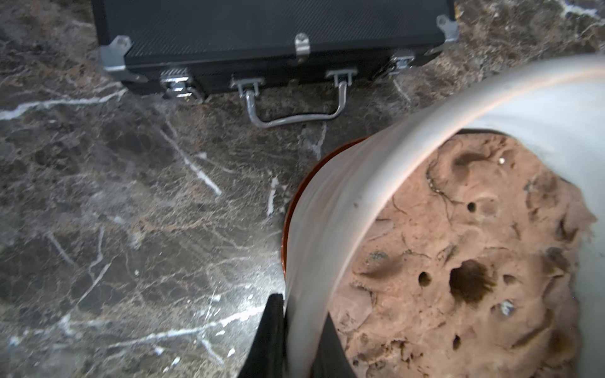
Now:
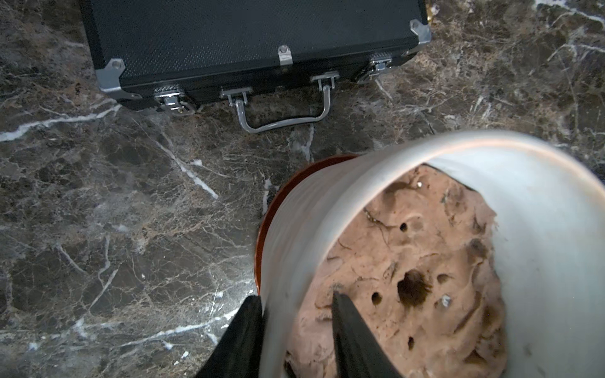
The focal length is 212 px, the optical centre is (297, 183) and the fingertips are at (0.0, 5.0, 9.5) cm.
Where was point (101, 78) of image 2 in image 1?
[104, 56]
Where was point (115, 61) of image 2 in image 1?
[121, 39]
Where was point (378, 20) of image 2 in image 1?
[404, 15]
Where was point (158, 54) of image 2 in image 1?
[166, 36]
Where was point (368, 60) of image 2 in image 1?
[389, 56]
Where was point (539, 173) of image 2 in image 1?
out of view
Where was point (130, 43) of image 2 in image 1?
[138, 22]
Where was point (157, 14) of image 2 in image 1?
out of view
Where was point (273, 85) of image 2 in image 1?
[286, 78]
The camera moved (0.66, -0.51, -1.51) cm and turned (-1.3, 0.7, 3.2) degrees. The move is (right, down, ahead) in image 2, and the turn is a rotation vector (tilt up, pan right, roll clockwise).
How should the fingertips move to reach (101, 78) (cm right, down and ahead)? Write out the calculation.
Same point in image 1: (104, 56)
Lens distortion: small
Corrected for the turn = (104, 56) rotated by (1.3, -0.7, -3.2) degrees = (89, 59)
Parallax in y = 59 - 78 = -19 px
Pixels from centre = 59 - 183 = -124 px
Depth = (focal length · move down - pixels from centre · move ahead) / parallax = (212 · (-0.51) - (-124) · (-1.51)) / (-19) = (-108.12 - 187.24) / (-19) = -295.36 / (-19) = 15.5 cm
Right of the camera ≈ -14.3 cm
Down from the camera ≈ -7.2 cm
From the fingertips = (right, down, depth) - fingertips = (-14.3, -7.2, 15.5) - (0.0, 5.0, 9.5) = (-14.3, -12.2, 6.0) cm
Would closing now pinch that exact spot? no
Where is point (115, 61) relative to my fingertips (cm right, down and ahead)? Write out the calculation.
Same point in image 1: (121, 39)
Lens distortion: small
Corrected for the turn = (121, 39) rotated by (1.3, -0.7, -3.2) degrees = (106, 41)
Parallax in y = 41 - 61 = -20 px
Pixels from centre = 41 - 183 = -142 px
Depth = (focal length · move down - pixels from centre · move ahead) / parallax = (212 · (-0.51) - (-142) · (-1.51)) / (-20) = (-108.12 - 214.42) / (-20) = -322.54 / (-20) = 16.1 cm
Right of the camera ≈ -13.8 cm
Down from the camera ≈ -8.7 cm
From the fingertips = (right, down, depth) - fingertips = (-13.8, -8.7, 16.1) - (0.0, 5.0, 9.5) = (-13.8, -13.7, 6.6) cm
Would closing now pinch that exact spot? no
